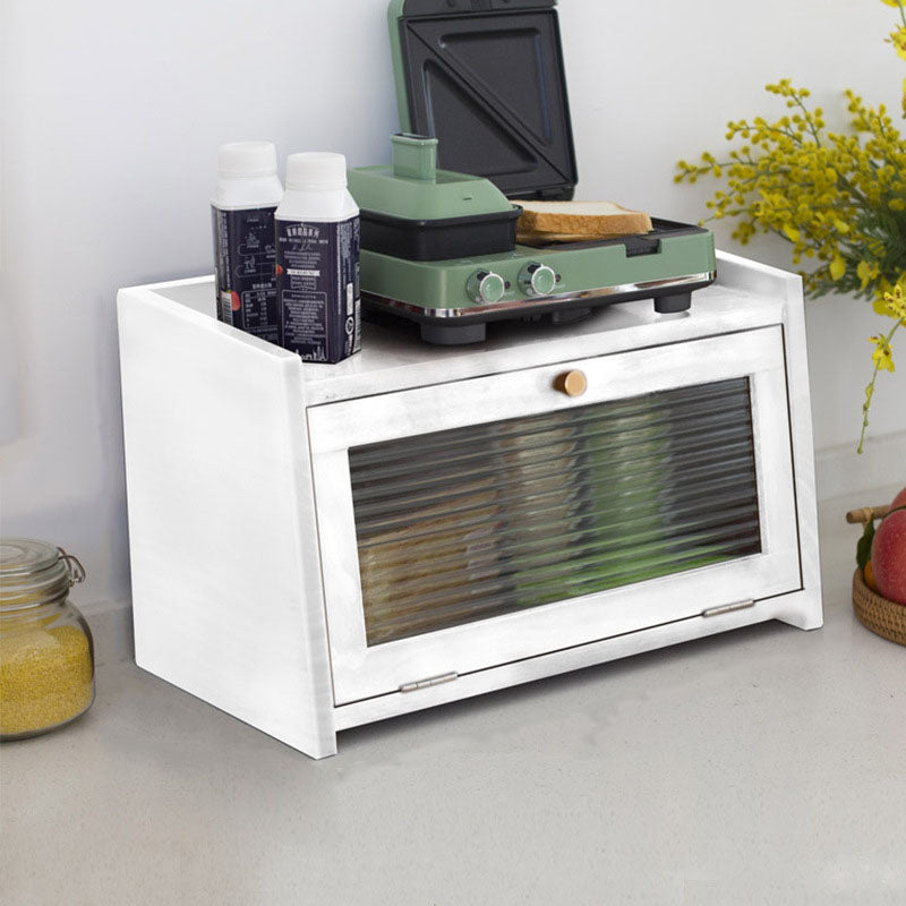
depth of pixel column 475, row 33 = 178 cm
estimated depth of the toasted bread slice at pixel column 581, row 219 = 166 cm
the glass door panel at pixel column 549, row 507 camera depth = 164 cm
Euclidean distance the toasted bread slice at pixel column 581, row 219 to the white bottle cap at pixel column 316, row 170 = 23 cm
